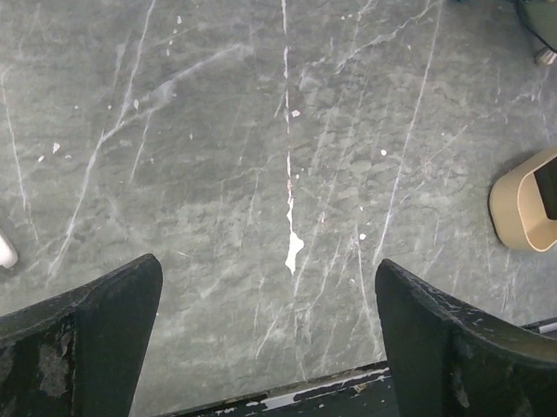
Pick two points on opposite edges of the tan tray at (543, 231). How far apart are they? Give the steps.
True span: about 12.2 cm
Edge pixels: (532, 157), (536, 250)
Apparent span = sqrt((536 - 532)^2 + (250 - 157)^2) = 93 px
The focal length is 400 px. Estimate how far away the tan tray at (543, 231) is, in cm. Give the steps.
Depth = focal length * true span / apparent span = 400 * 12.2 / 93 = 52.5 cm
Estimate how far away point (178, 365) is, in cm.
32.6
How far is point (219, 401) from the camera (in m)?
0.34
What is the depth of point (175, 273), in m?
0.33
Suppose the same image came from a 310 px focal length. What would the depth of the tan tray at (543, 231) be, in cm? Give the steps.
Depth = focal length * true span / apparent span = 310 * 12.2 / 93 = 40.7 cm
